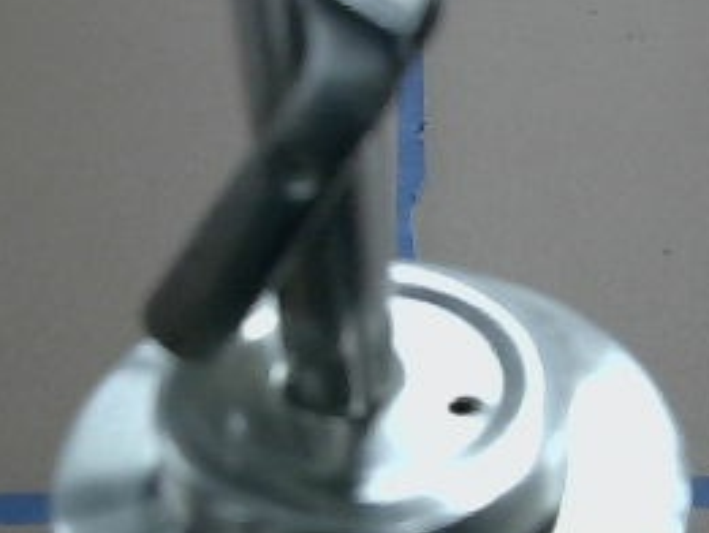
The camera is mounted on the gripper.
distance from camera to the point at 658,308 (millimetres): 370
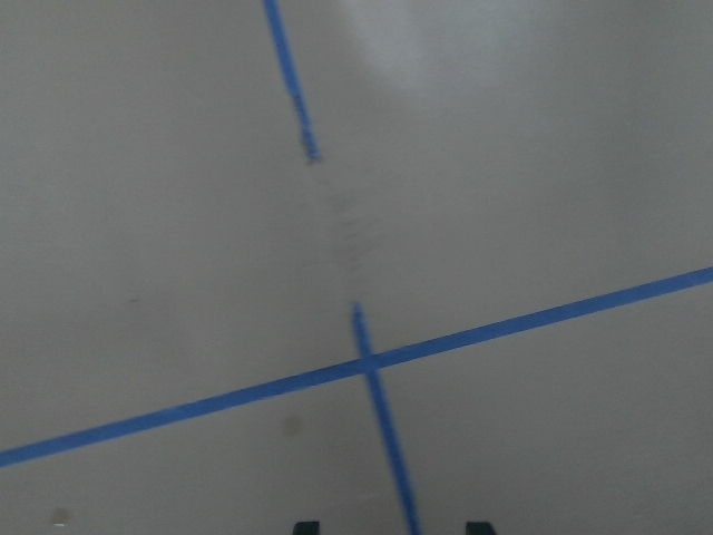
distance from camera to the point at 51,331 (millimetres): 351
